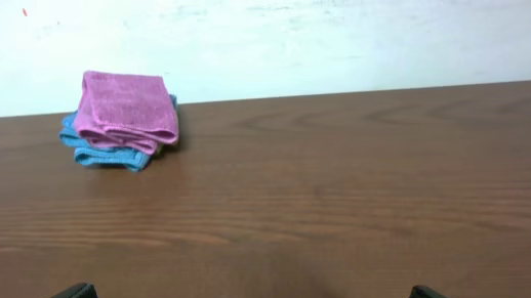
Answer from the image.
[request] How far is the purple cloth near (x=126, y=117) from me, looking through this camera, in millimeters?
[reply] 419 mm from the camera.
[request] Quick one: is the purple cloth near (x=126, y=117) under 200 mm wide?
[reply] Yes
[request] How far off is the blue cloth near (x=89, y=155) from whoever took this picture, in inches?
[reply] I'd estimate 17.1 in.
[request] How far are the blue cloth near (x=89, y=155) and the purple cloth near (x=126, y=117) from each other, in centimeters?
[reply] It comes to 7.3 cm.
